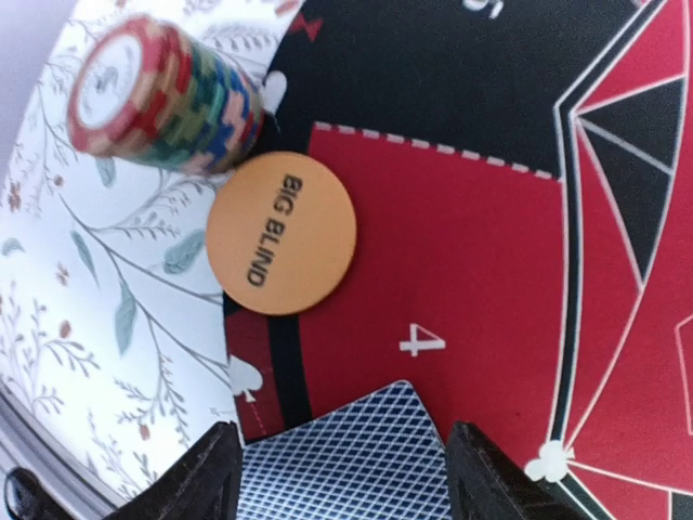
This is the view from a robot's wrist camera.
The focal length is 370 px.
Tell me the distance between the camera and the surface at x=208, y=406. It's roughly 4.7in from the lens.
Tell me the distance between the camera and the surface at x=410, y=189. It's roughly 4.1in from the lens.
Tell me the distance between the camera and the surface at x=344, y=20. It's roughly 4.3in from the lens.
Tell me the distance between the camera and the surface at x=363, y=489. It's roughly 4.0in from the lens.
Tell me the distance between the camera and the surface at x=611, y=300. It's roughly 3.6in from the lens.
